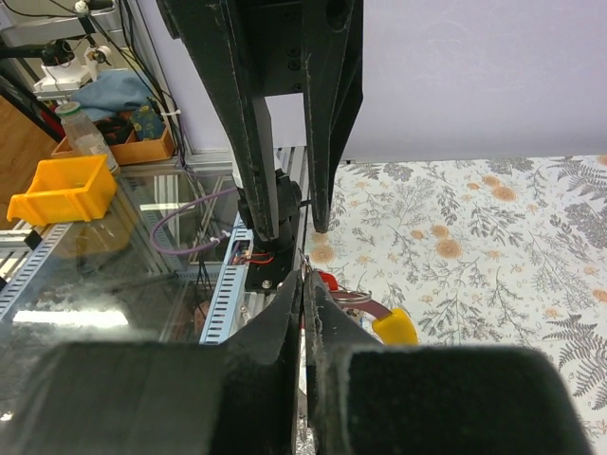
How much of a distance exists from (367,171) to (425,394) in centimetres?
74.6

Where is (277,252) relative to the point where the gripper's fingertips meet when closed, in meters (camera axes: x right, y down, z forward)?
(-0.047, 0.015, 0.455)

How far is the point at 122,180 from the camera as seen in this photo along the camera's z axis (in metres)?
0.818

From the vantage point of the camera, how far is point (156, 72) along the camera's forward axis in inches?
28.41

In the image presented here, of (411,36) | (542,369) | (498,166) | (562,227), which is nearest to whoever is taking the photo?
(542,369)

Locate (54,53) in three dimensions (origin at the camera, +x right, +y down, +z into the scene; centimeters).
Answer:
(-78.3, -55.4, 113.9)

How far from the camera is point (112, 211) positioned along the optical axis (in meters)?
0.745

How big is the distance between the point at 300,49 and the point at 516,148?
0.792m

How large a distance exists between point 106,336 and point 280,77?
511mm

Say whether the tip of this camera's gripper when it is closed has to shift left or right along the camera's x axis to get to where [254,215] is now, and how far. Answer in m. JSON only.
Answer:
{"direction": "left", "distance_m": 0.021}

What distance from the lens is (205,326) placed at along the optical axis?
53.2 cm

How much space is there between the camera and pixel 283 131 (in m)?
0.824

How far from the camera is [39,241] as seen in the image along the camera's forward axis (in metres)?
0.693

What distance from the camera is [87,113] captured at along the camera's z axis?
896 millimetres

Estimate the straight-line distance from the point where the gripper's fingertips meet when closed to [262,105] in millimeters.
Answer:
77

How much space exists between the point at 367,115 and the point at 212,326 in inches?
20.47

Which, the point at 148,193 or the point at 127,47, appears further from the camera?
the point at 148,193

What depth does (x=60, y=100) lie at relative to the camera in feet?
3.947

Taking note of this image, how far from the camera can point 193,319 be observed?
1.786ft

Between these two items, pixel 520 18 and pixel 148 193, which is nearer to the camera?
pixel 520 18

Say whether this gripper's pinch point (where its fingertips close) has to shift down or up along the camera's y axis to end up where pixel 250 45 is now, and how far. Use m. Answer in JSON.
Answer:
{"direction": "up", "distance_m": 0.099}

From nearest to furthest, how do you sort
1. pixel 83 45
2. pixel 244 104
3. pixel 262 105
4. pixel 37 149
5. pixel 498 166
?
1. pixel 244 104
2. pixel 262 105
3. pixel 498 166
4. pixel 83 45
5. pixel 37 149

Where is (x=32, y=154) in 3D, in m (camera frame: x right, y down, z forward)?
(-1.507, -0.423, 2.018)

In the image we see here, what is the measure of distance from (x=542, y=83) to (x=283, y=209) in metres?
0.573

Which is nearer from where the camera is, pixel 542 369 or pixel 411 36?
pixel 542 369

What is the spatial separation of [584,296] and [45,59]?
1506 millimetres

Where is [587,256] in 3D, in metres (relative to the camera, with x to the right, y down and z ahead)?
(0.424, 0.037, 0.555)
